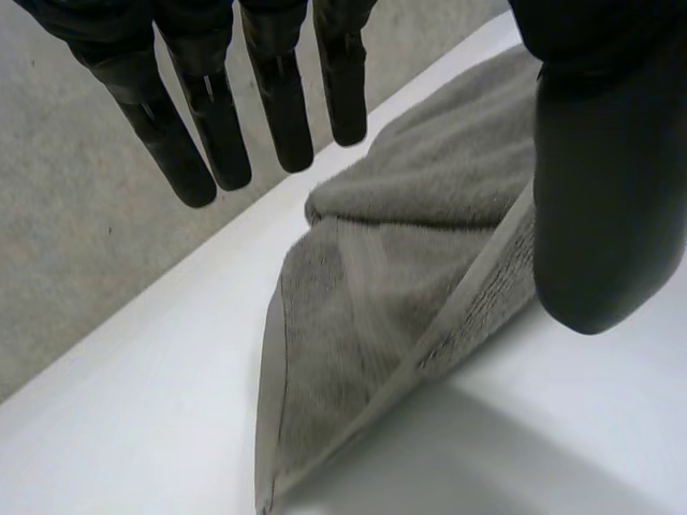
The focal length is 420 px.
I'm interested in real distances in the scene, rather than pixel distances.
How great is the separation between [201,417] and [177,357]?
110 mm

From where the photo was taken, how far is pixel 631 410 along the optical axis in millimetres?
201

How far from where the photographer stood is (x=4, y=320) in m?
0.568

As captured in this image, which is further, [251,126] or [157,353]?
[251,126]

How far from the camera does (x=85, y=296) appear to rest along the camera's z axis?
2.000ft

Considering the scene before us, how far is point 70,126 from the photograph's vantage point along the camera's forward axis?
563mm

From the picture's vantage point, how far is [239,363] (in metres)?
0.368

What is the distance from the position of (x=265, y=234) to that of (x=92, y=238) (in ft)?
0.858

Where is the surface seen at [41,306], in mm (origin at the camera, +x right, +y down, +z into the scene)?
(-425, 64, 585)

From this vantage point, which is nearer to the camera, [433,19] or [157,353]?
[157,353]

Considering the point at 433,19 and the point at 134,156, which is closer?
the point at 134,156

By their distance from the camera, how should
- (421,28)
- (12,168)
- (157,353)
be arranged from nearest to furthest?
(157,353) < (12,168) < (421,28)

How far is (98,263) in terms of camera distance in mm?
610

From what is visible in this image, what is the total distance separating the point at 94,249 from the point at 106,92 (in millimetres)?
220

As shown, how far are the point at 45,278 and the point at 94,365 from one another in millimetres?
165

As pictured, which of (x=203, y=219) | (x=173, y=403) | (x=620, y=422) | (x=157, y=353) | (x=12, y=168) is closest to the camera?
(x=620, y=422)

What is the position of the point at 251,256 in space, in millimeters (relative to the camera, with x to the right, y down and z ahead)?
(-115, -5, 522)

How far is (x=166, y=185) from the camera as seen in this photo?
2.094 feet

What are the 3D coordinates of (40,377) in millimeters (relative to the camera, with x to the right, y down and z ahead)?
(-425, 163, 583)

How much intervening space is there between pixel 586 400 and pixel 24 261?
66.4 centimetres

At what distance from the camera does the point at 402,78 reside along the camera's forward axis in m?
0.809

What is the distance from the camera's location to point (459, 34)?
0.859m

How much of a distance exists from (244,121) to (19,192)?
324 mm
